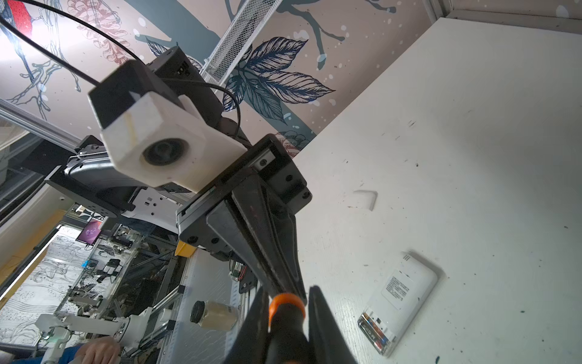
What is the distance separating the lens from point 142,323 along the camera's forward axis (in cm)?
92.4

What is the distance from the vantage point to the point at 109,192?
1.223ft

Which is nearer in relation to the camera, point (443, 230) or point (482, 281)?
point (482, 281)

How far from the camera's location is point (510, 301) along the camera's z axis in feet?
0.724

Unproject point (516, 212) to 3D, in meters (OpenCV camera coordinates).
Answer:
(0.277, 0.038, 0.249)

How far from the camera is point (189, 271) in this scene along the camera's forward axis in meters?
0.932

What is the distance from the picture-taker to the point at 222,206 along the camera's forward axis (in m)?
0.142

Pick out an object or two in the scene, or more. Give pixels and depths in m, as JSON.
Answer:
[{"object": "handle", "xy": [287, 337], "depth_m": 0.065}]

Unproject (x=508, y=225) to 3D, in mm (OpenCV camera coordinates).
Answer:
(267, 53, 249)

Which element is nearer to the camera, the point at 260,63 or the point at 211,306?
the point at 211,306

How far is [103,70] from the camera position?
22.93 inches

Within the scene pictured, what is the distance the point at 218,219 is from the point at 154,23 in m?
0.636

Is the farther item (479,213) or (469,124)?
(469,124)

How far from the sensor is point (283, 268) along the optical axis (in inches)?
4.74

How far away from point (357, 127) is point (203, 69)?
17.22 inches

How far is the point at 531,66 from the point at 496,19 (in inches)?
6.91

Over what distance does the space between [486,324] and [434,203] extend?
0.492 ft

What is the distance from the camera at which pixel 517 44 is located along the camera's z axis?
13.51 inches
